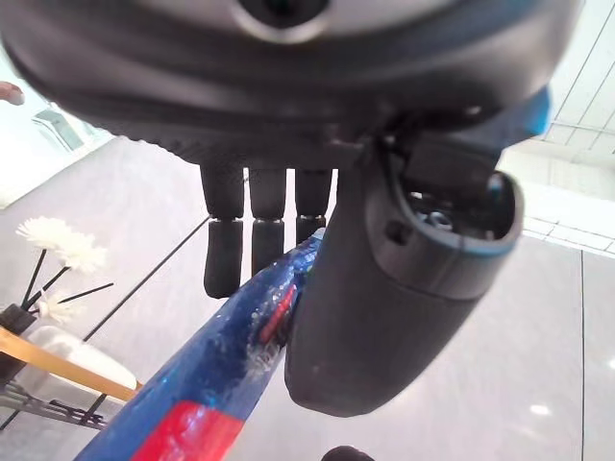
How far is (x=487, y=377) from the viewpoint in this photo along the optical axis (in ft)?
2.625

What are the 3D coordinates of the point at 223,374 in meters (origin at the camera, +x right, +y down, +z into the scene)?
(-0.025, 0.039, 0.083)

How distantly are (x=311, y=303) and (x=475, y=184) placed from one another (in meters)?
0.047

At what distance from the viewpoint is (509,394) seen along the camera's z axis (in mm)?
774

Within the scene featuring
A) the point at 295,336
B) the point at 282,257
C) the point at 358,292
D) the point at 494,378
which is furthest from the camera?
the point at 494,378

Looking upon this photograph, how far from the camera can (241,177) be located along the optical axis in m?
0.129

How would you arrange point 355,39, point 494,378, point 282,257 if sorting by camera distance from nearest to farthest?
point 355,39 < point 282,257 < point 494,378

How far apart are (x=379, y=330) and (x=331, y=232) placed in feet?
0.082

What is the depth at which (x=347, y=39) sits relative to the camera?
4.0 centimetres

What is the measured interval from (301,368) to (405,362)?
0.033 m

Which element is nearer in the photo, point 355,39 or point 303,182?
point 355,39

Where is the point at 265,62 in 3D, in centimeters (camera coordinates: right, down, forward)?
(-0.6, -2.6, 4.2)

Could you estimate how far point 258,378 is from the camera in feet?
0.297

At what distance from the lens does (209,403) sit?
78 millimetres

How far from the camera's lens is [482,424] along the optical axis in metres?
0.724

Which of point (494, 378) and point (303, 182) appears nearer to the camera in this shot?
point (303, 182)

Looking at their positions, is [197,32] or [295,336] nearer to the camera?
[197,32]

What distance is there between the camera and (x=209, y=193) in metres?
0.130

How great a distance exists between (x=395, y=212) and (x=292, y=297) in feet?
0.202

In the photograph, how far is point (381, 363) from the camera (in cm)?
7.2

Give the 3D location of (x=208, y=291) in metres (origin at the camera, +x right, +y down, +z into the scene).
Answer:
(-0.049, 0.025, 0.139)

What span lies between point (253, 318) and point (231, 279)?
0.048 m

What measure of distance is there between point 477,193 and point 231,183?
9.9cm
